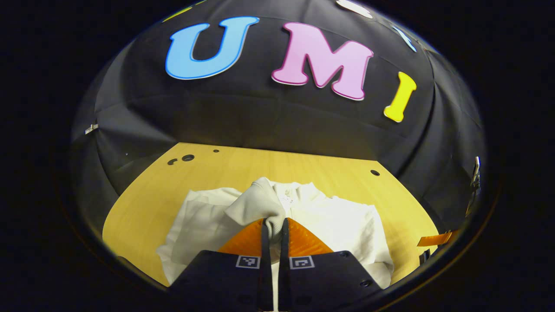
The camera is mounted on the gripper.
Range to the spot at (347, 203)? Measure in mm.
About 346 mm.
Range to the spot at (254, 62)? Measure in mm.
About 327 mm.
Range to the spot at (283, 241)? Measure in mm.
About 88 mm.
Range to the spot at (304, 128)? Measure in mm.
About 519 mm.
Range to the spot at (313, 182)? Measure in mm.
About 452 mm.
